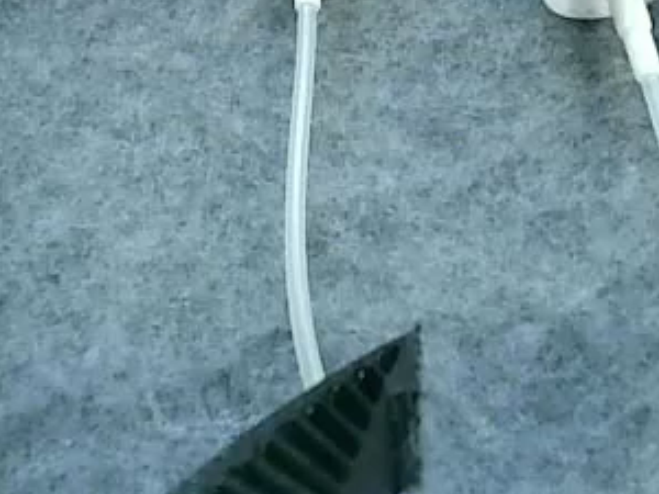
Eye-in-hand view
1. I need the actual distance from the point at 638,5 to the point at 651,350, not the on-screen one. Report lengths in m.
0.052
2. I need the actual distance from the point at 451,150 to the point at 260,141, not the on-screen one. Report lengths in m.
0.032
3. I need the actual distance from the point at 293,420 to the point at 29,257, not the on-screen one. Report lengths in m.
0.081
4. Estimate how far from the lens the point at 29,257 is. Report lengths in m.
0.172
